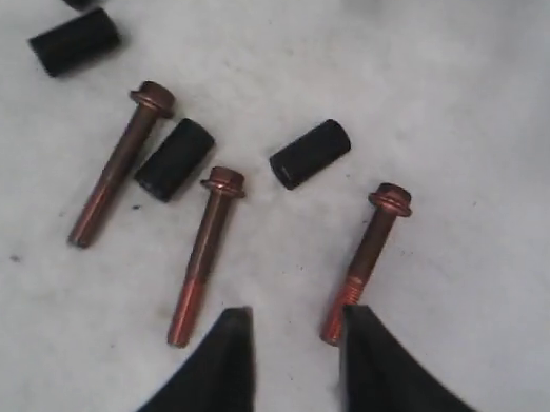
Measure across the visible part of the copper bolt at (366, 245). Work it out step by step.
Physical size: about 6.4 cm
Opposite edges: (330, 309), (400, 187)
Apparent size = sqrt((400 - 330)^2 + (309 - 187)^2) = 141 px
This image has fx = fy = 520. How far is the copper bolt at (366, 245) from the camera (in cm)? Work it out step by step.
Distance from the camera = focal length * physical size / apparent size = 520 * 6.4 / 141 = 23.6 cm
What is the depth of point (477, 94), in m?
0.271
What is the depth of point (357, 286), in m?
0.229
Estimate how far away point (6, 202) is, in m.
0.219
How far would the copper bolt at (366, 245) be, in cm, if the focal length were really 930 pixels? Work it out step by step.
Distance from the camera = focal length * physical size / apparent size = 930 * 6.4 / 141 = 42.2 cm
